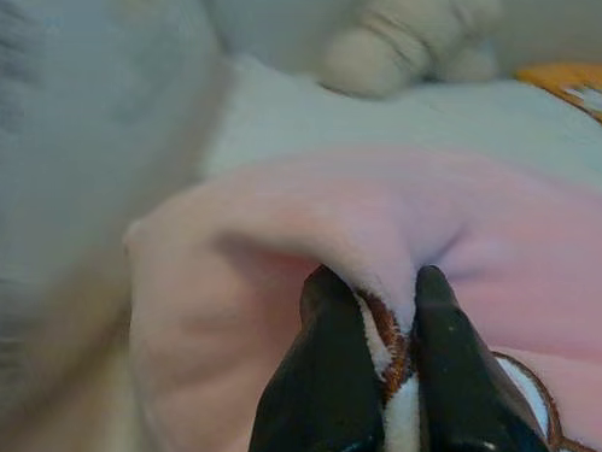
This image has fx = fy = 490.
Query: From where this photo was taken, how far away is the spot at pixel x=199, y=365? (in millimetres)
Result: 136 mm
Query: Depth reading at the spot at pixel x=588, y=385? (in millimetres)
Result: 97 mm
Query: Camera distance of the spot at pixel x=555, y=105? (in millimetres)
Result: 1050 mm
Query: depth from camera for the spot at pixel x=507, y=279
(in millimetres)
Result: 125 mm
